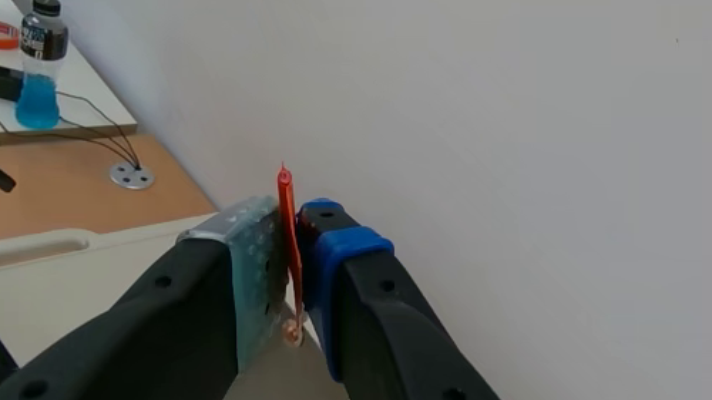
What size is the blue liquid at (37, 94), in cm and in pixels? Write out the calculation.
Real size: about 9.0 cm
Endpoints: (37, 76), (37, 128)
Size in pixels = 128 - 76 = 52 px
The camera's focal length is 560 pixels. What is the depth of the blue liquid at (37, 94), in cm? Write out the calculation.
Distance = focal length * real size / size in pixels = 560 * 9.0 / 52 = 96.9 cm
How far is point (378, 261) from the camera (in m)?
0.100
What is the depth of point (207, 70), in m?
0.929
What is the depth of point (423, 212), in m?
0.680
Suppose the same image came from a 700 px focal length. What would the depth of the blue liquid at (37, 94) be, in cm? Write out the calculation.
Distance = focal length * real size / size in pixels = 700 * 9.0 / 52 = 121.2 cm
